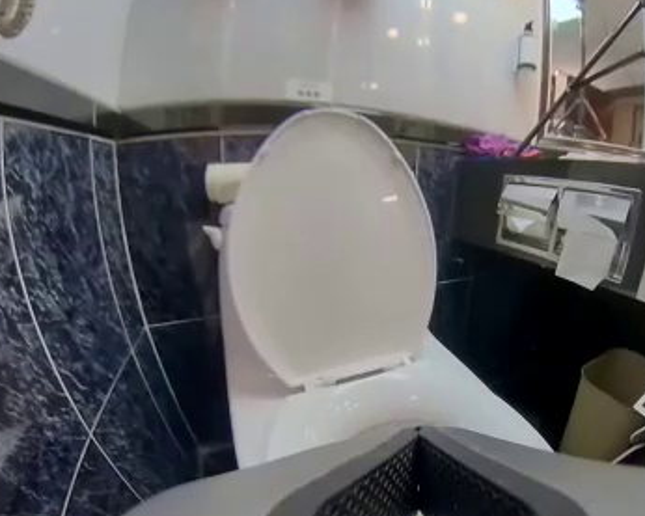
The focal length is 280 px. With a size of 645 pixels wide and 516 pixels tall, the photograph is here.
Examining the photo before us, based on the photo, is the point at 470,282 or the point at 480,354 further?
the point at 480,354

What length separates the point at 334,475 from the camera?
0.224 ft

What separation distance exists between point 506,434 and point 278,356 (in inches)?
14.25

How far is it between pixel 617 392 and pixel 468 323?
54.5 cm

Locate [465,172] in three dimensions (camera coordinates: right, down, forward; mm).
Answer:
(369, -242, 681)

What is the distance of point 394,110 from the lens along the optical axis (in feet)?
2.130

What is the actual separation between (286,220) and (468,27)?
753mm

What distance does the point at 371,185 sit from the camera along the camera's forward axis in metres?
0.479

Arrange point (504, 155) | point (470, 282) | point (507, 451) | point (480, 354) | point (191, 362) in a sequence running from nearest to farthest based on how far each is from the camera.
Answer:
1. point (507, 451)
2. point (504, 155)
3. point (191, 362)
4. point (470, 282)
5. point (480, 354)

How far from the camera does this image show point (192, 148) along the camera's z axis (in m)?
0.591

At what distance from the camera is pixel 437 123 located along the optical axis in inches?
26.58

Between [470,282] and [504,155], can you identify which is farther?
[470,282]

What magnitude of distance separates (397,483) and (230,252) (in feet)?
1.282

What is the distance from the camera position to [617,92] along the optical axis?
0.563m

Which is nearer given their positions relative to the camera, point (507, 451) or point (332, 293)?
point (507, 451)

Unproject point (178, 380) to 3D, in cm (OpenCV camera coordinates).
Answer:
(-39.4, 30.7, 71.1)

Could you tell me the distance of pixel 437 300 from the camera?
2.681 feet

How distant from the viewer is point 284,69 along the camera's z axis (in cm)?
58.2

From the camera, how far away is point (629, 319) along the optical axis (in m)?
0.465

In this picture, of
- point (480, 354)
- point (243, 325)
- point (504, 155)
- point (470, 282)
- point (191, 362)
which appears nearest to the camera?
point (243, 325)

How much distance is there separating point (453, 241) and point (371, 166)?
17.25 inches

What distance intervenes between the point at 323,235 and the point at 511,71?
804 millimetres

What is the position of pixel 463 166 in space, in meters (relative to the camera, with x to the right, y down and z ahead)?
(0.366, -0.260, 0.688)
